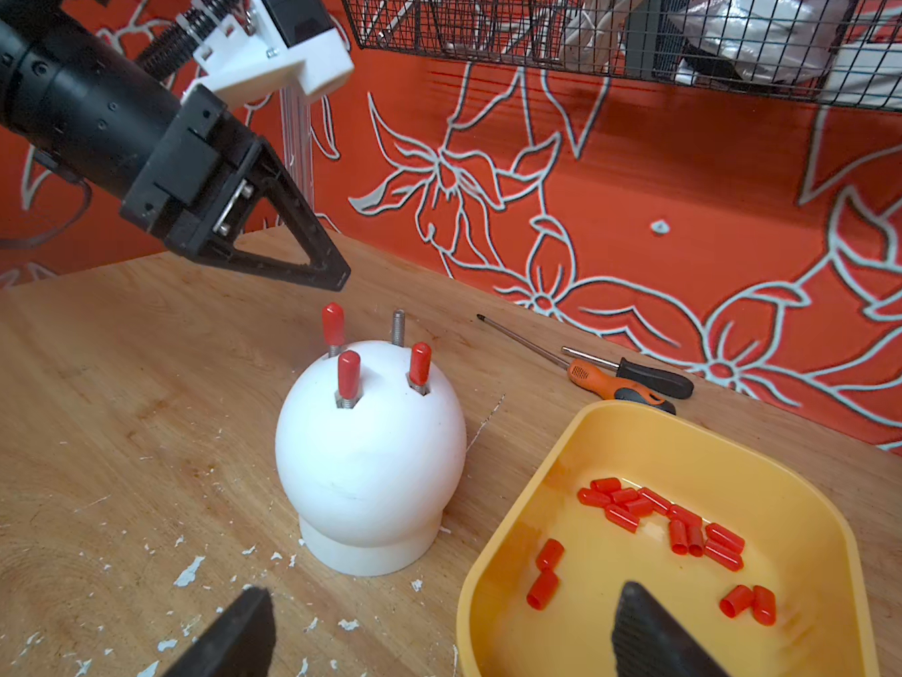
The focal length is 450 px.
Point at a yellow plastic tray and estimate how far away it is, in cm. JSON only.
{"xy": [802, 509], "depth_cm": 28.9}
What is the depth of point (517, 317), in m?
0.603
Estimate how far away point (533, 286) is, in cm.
64.5
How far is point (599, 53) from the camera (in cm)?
39.1
